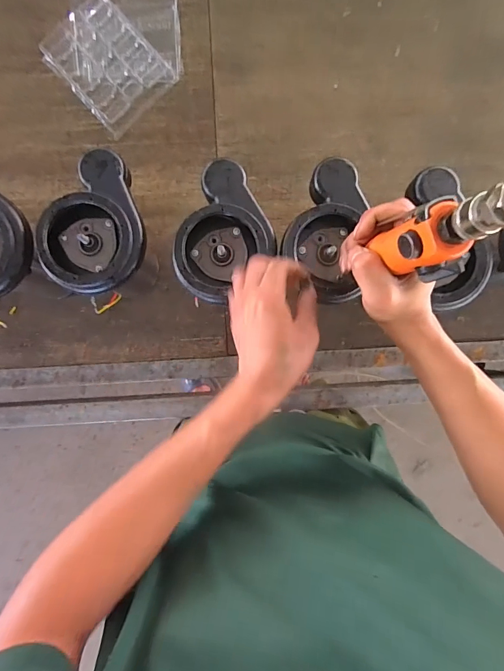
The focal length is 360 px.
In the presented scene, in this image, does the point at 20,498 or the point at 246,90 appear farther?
the point at 20,498

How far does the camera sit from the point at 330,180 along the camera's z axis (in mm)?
428

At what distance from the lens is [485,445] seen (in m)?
0.32

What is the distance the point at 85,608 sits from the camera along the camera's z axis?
262mm

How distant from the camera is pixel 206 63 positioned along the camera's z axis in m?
0.61

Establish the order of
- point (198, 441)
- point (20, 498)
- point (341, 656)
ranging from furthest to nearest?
point (20, 498) → point (198, 441) → point (341, 656)

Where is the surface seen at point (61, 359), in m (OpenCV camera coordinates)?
(-0.322, 0.041, 0.610)

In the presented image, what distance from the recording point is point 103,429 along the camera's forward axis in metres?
1.43

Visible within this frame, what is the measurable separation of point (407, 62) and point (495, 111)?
0.568ft

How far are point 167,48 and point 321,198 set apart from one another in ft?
1.40

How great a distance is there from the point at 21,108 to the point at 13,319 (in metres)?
0.35

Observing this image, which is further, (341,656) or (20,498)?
(20,498)

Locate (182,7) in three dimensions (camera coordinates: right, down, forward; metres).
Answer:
(-0.116, -0.557, 0.608)

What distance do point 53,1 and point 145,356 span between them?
2.095ft

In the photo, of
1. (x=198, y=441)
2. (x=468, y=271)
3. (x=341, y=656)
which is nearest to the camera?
(x=341, y=656)

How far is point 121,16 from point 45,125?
0.21 meters

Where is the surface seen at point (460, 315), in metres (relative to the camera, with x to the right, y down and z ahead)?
(0.358, -0.035, 0.609)

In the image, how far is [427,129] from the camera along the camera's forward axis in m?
0.61

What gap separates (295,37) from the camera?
24.23 inches

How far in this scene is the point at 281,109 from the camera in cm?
61.3

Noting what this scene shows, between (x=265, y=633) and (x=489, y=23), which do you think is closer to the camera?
(x=265, y=633)

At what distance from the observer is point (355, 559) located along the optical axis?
0.25 meters

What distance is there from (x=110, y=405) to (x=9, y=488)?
1.18 meters
